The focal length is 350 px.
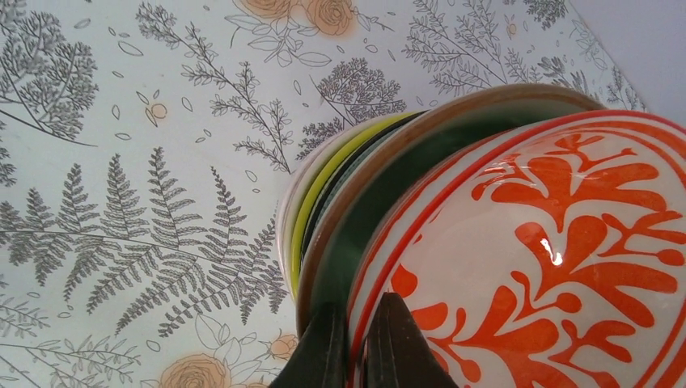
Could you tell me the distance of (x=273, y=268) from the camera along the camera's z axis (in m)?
0.217

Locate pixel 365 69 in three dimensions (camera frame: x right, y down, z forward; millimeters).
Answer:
(13, -82, 225)

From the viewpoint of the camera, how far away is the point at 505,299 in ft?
0.447

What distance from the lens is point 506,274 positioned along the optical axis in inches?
5.34

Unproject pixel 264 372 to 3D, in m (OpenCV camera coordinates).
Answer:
(-0.052, 0.113, 0.222)

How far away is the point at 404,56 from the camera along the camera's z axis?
0.235 meters

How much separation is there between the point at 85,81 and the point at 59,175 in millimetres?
48

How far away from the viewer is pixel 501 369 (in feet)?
0.448

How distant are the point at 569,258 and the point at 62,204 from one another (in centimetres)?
23.2

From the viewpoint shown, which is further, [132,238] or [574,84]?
[574,84]

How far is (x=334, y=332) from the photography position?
7.3 centimetres

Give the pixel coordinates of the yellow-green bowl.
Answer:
(311, 201)

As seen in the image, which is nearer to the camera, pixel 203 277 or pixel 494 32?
pixel 203 277

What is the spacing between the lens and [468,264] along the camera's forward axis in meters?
0.132

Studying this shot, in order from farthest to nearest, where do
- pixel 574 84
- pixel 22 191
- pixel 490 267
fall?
pixel 574 84, pixel 22 191, pixel 490 267

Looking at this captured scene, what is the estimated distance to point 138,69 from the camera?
175mm

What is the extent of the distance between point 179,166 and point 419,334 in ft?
0.542

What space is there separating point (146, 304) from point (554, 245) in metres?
0.204
